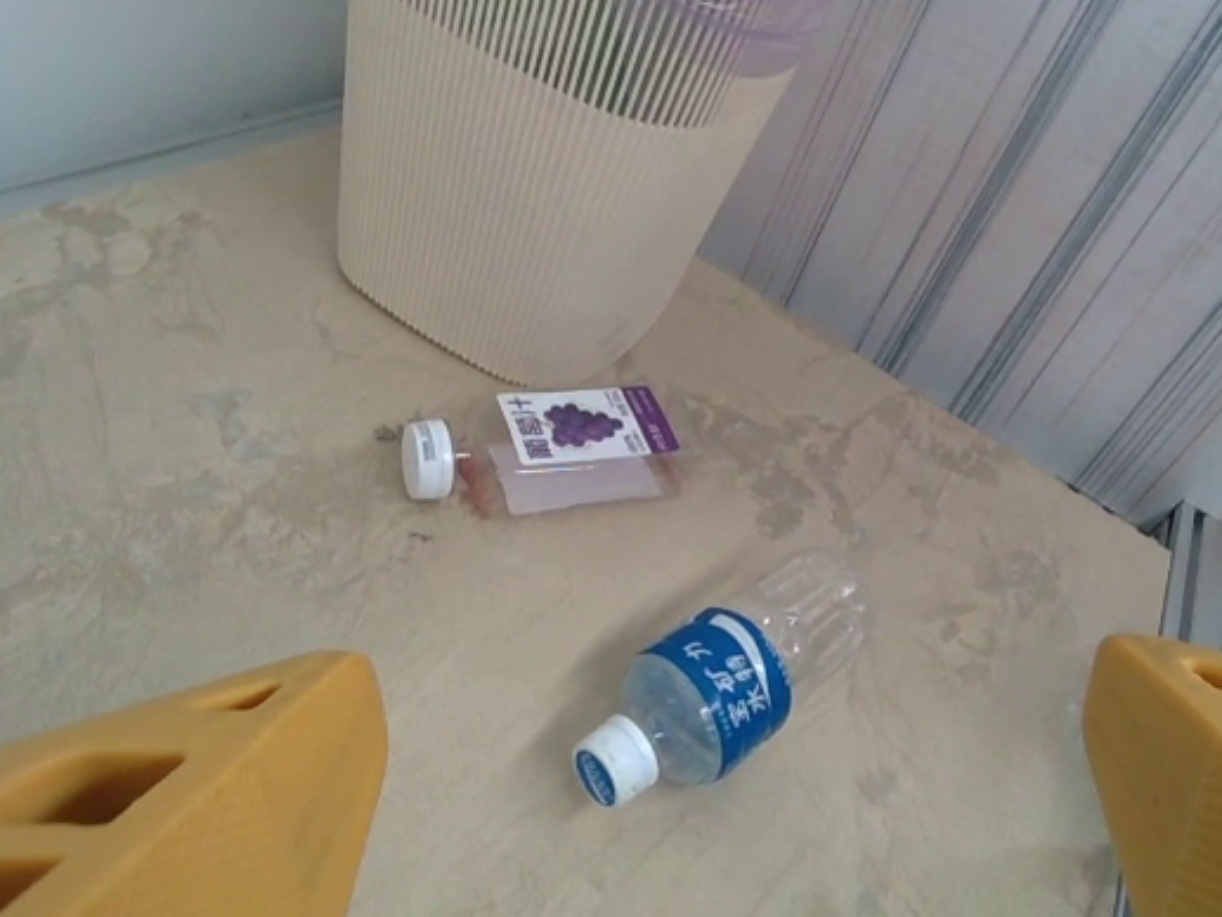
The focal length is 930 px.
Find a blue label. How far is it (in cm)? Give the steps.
Position in the image: (741, 677)
Opposite edges: (693, 620), (763, 741)
Apparent span = √((763 − 693)² + (741 − 620)²) = 140 px
Actual span ≈ 5.8 cm
Distance = focal length × actual span / apparent span = 930 × 5.8 / 140 = 38.5 cm
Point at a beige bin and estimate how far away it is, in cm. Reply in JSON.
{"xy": [577, 43], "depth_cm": 41.1}
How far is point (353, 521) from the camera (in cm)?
45.7
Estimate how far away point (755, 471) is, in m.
0.58
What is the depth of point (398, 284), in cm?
56.1
